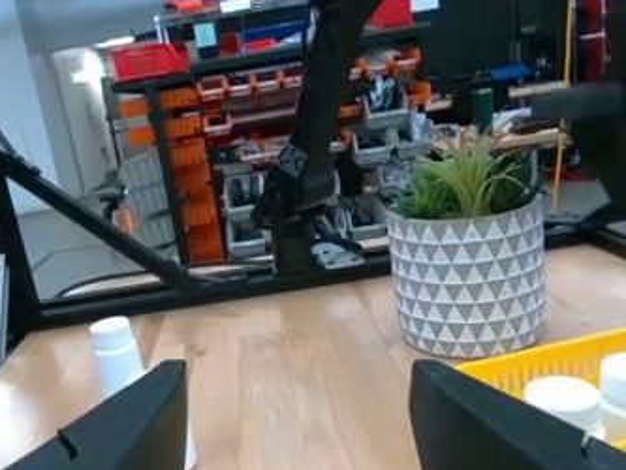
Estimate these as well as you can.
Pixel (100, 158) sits 496.5 centimetres from the camera.
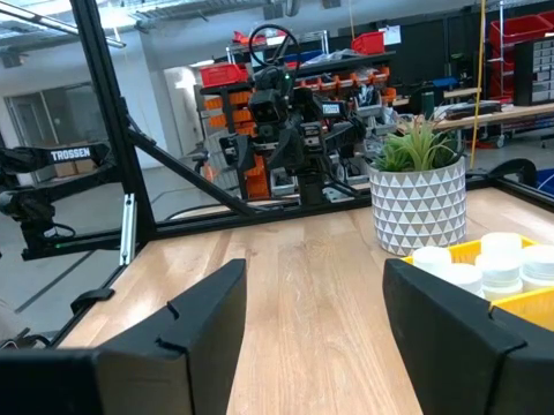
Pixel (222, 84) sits 236.2 centimetres from the camera.
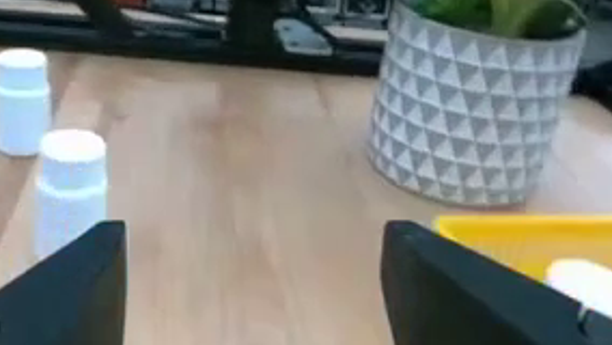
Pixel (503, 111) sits 49.1 centimetres from the camera.
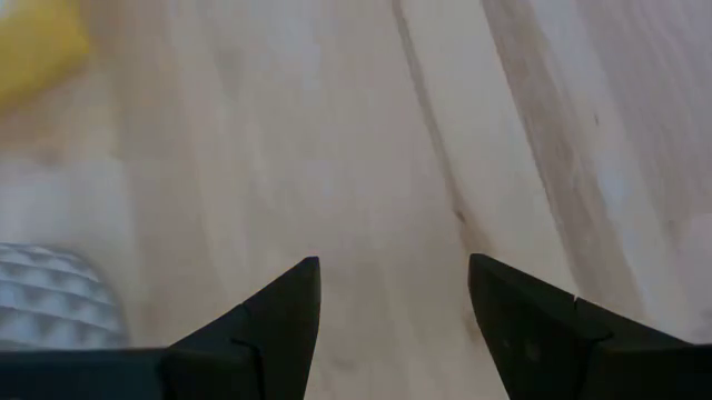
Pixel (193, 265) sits 20.6 centimetres from the camera.
